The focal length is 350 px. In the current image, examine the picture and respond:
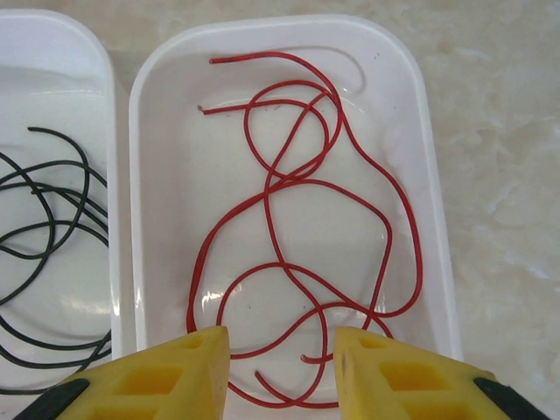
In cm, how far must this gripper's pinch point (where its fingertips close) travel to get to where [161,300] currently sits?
12.2

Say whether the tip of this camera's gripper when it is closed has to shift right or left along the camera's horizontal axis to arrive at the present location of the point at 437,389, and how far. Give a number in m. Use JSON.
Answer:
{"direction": "right", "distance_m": 0.028}

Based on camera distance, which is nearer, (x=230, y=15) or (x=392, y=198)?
(x=392, y=198)

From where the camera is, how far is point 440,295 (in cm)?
18.0

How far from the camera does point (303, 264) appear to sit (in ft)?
0.78

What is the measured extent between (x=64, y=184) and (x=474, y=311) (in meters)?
0.30

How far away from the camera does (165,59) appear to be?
0.634ft

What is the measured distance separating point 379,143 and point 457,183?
66 mm

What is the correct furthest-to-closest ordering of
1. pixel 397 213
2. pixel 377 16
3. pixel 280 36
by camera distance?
pixel 377 16
pixel 397 213
pixel 280 36

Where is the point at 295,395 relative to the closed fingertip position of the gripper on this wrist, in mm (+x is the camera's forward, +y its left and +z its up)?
(137, -10, -87)

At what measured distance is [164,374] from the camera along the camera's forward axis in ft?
0.23

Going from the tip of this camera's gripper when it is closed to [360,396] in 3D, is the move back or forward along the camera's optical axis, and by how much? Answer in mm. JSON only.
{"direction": "back", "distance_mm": 24}

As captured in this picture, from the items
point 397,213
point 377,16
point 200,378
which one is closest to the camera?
point 200,378

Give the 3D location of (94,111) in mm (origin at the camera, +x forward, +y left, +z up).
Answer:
(249, 136, 74)

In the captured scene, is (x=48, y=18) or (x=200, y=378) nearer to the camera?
(x=200, y=378)

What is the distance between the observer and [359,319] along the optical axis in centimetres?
23.4

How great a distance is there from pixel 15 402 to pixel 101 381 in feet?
0.80

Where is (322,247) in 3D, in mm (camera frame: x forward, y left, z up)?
(239, -29, -23)

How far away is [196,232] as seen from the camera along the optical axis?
23.8 cm

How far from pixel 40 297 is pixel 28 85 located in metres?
0.15

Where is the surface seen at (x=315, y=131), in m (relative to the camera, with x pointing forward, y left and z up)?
(0.248, -0.025, 0.059)

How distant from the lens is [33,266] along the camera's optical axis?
238mm

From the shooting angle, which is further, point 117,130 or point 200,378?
point 117,130

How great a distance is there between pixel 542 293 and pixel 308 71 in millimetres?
226

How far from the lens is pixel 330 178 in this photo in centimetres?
24.5

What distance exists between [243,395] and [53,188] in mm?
194

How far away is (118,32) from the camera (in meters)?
0.26
